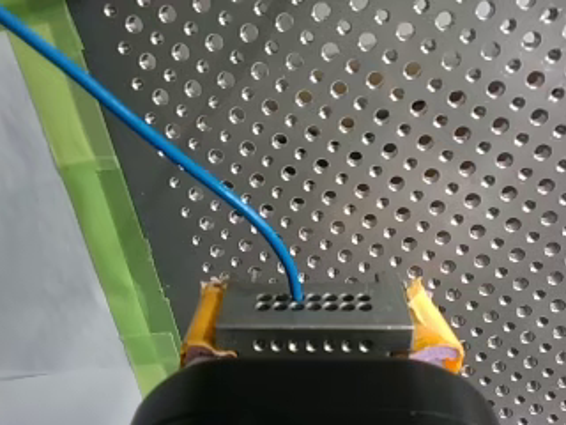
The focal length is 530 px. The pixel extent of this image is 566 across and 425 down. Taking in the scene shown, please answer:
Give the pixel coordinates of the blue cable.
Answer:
(191,167)

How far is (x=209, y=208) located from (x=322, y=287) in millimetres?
219

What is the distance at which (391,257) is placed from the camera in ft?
1.079

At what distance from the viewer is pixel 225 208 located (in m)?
0.331

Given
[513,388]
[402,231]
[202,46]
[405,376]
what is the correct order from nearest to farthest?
1. [405,376]
2. [202,46]
3. [402,231]
4. [513,388]

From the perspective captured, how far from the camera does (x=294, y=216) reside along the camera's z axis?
32.7 centimetres

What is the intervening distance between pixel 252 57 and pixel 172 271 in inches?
5.87

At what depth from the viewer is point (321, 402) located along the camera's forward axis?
75 mm

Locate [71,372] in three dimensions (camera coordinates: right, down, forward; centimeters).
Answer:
(-16.0, 12.1, 40.8)

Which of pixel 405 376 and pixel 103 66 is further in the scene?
pixel 103 66

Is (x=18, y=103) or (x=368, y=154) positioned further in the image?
(x=18, y=103)

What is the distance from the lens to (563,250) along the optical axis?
31.1cm

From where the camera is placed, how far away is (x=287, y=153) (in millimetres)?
312

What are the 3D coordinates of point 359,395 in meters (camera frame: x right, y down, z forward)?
(0.011, 0.026, 0.076)

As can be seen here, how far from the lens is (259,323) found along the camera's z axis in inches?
4.29

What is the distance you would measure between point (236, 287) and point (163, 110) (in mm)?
212

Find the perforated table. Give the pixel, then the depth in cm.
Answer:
(501,177), 30.0 cm

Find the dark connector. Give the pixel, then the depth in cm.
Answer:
[315, 312], 11.2 cm

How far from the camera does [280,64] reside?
0.293m
